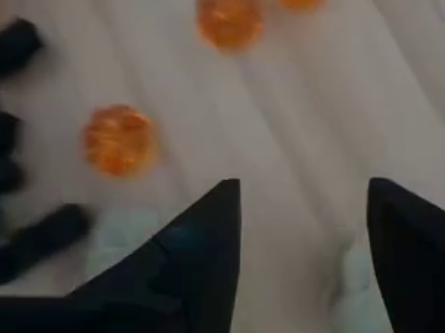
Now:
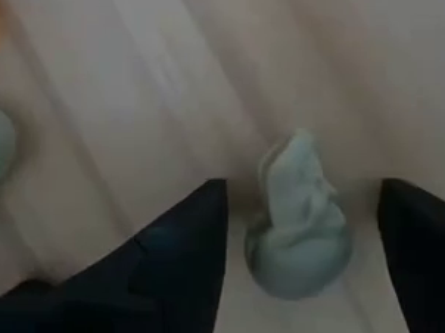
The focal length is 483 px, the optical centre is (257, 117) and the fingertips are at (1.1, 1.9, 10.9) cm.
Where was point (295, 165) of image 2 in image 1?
[358, 259]
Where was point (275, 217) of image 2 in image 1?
[349, 291]
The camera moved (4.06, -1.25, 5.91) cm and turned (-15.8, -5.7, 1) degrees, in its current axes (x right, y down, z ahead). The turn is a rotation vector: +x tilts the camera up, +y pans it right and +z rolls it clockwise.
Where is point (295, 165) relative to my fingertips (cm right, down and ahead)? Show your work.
Match in image 1: (358, 259)
Lens distortion: small
Without the rotation = (358, 259) rotated by (15.8, 5.7, -1) degrees = (406, 121)
Shift in x = 406 - 295 = 111 px
Pixels from centre = 406 - 257 = 149 px
Depth = (focal length * move right - pixels from centre * move ahead) / shift = (483 * 4.06 - 149 * 5.91) / 111 = (1960.98 - 880.59) / 111 = 1080.39 / 111 = 9.7 cm
Right of the camera = (x - centre x) * depth / focal length = (295 - 257) * 9.7 / 483 = 0.8 cm
Down from the camera = (y - centre y) * depth / focal length = (165 - 117) * 9.7 / 483 = 1.0 cm
Offset = (right, down, depth) - fingertips = (0.8, 1.0, 9.7) - (1.1, 1.9, 10.9) = (-0.3, -0.9, -1.2) cm
If I closed now, would that point be between the fingertips? maybe
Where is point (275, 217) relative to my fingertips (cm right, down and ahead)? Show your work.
Match in image 1: (349, 291)
Lens distortion: small
Without the rotation = (349, 291) rotated by (15.8, 5.7, -1) degrees = (395, 151)
Shift in x = 395 - 275 = 120 px
Pixels from centre = 395 - 257 = 138 px
Depth = (focal length * move right - pixels from centre * move ahead) / shift = (483 * 4.06 - 138 * 5.91) / 120 = (1960.98 - 815.58) / 120 = 1145.4 / 120 = 9.5 cm
Right of the camera = (x - centre x) * depth / focal length = (275 - 257) * 9.5 / 483 = 0.4 cm
Down from the camera = (y - centre y) * depth / focal length = (217 - 117) * 9.5 / 483 = 2.0 cm
Offset = (right, down, depth) - fingertips = (0.4, 2.0, 9.5) - (1.1, 1.9, 10.9) = (-0.7, 0.1, -1.4) cm
If I closed now, would that point be between the fingertips? yes
